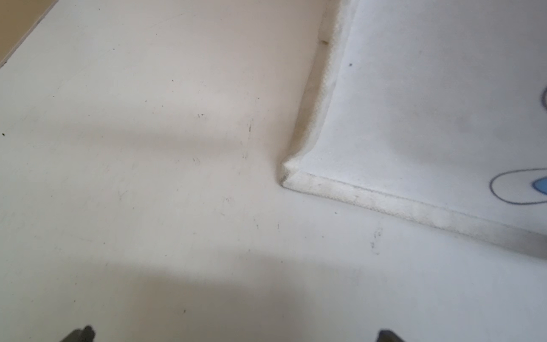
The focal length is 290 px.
Depth ordering question: the surface at x=87, y=313 in front of the surface at x=521, y=26 relative to the camera? -> no
i need the depth for the surface at x=462, y=246
(Unit: inches) No need to be exact. -> 7
Please report the distance between the lens and the surface at x=497, y=142. (Unit: inches) No need to be exact. -> 5
Work out how far the surface at x=483, y=63 is from the camera's viewpoint. (Unit: inches) No need to be exact. -> 4
